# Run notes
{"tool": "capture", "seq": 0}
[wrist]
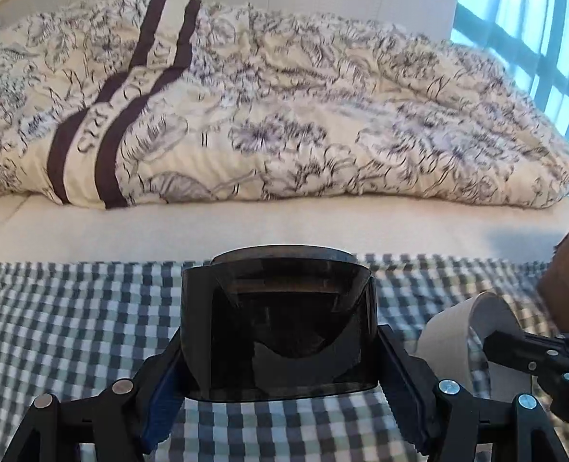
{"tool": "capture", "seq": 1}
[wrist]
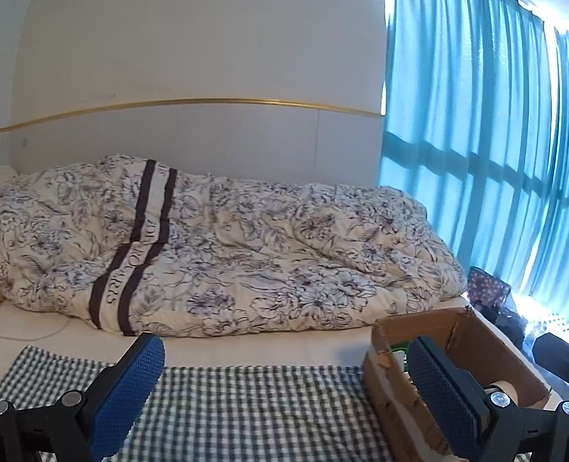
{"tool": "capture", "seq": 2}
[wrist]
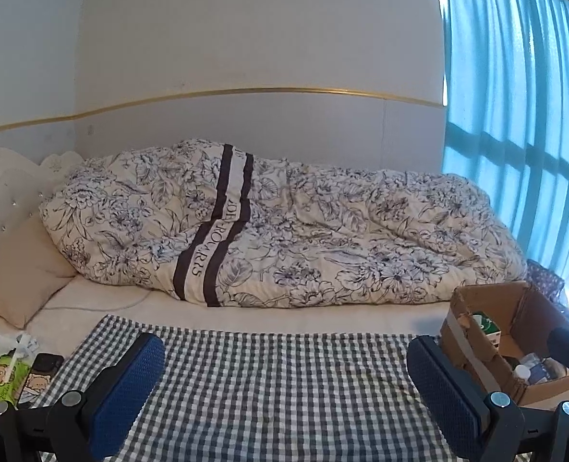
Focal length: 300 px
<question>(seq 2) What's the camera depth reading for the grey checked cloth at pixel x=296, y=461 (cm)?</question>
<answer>about 32.6 cm</answer>
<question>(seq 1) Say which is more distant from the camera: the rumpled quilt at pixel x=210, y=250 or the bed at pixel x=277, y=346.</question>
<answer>the rumpled quilt</answer>
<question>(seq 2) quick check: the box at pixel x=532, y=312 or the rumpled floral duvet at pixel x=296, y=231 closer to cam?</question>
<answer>the box</answer>
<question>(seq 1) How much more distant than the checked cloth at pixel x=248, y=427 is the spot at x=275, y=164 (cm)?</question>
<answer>about 94.1 cm</answer>
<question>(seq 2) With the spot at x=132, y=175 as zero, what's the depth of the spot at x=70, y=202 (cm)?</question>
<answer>about -14.7 cm</answer>
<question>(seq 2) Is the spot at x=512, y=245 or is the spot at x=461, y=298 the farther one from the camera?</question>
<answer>the spot at x=512, y=245</answer>
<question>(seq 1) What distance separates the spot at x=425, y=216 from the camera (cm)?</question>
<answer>about 102.1 cm</answer>
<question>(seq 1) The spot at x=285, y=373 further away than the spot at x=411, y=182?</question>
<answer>no</answer>
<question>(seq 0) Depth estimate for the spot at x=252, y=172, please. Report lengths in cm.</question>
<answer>about 32.9 cm</answer>
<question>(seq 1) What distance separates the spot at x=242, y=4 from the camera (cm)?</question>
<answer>about 109.7 cm</answer>
